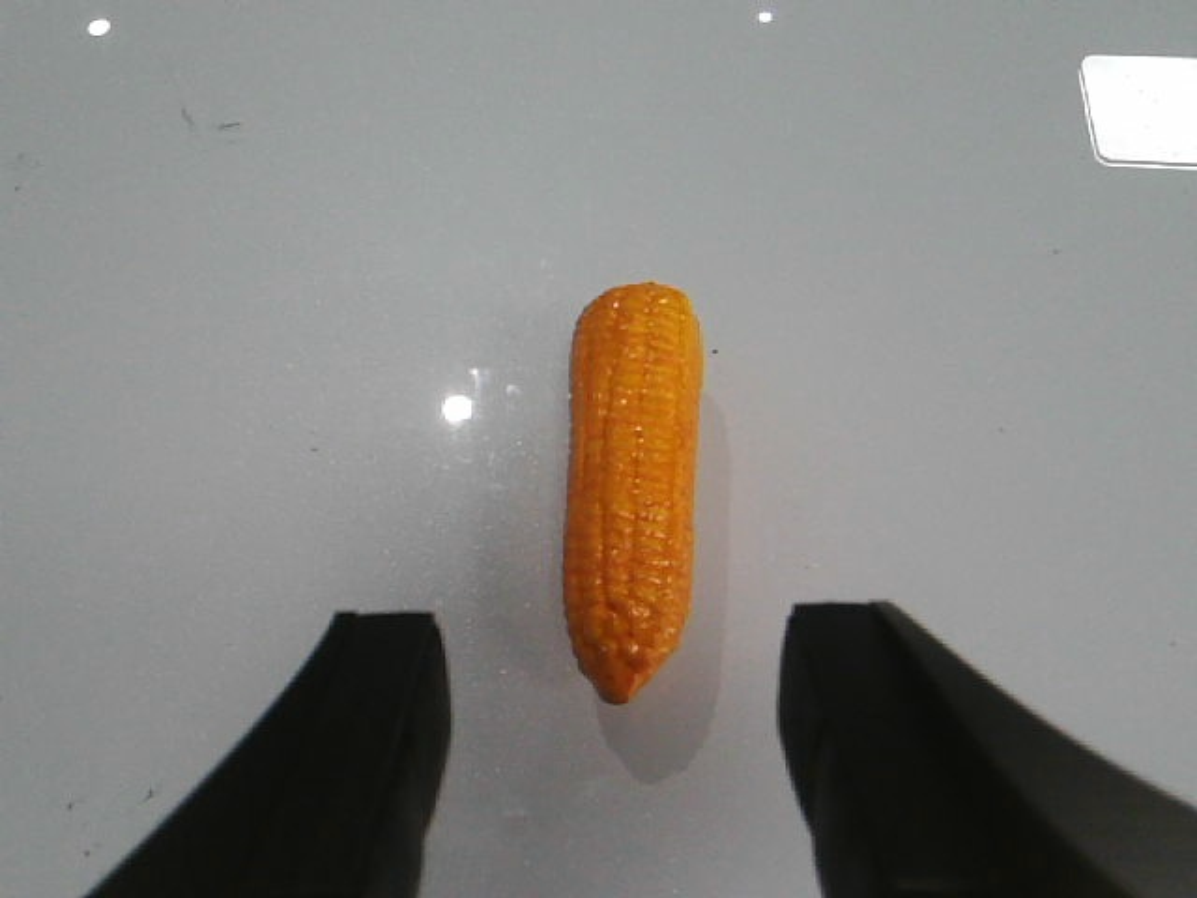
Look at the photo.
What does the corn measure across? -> 3.8 cm
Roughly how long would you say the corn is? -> 13.1 cm
